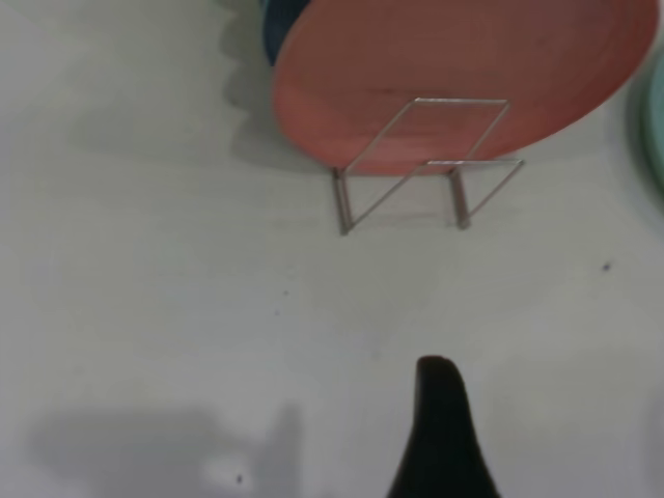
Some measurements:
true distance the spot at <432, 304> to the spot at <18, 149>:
261 mm
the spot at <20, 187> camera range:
361 mm
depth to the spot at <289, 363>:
365 mm
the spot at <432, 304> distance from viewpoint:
402 mm
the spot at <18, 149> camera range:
366 mm
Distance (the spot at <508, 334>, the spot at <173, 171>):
233 mm
